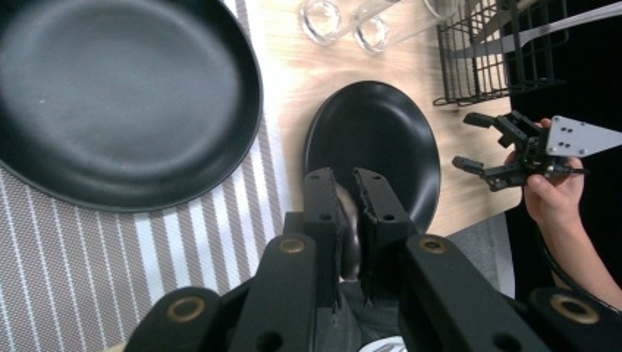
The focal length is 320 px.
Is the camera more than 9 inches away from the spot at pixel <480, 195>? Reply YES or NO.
YES
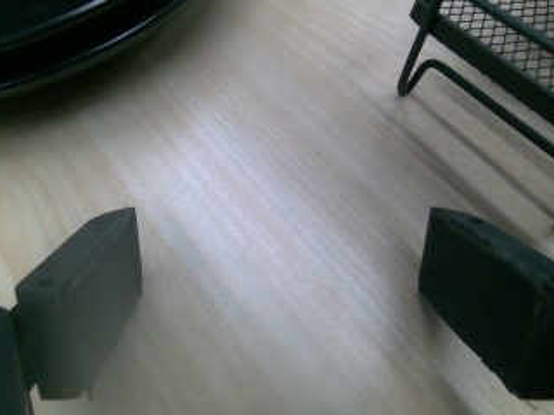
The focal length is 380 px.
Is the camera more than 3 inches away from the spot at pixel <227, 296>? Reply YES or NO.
YES
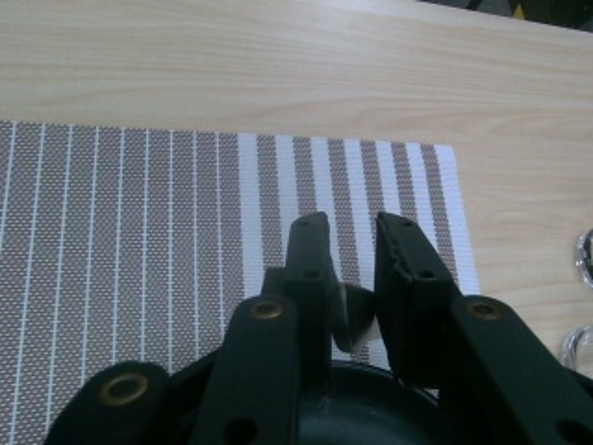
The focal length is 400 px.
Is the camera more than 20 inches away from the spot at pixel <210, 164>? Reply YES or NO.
NO
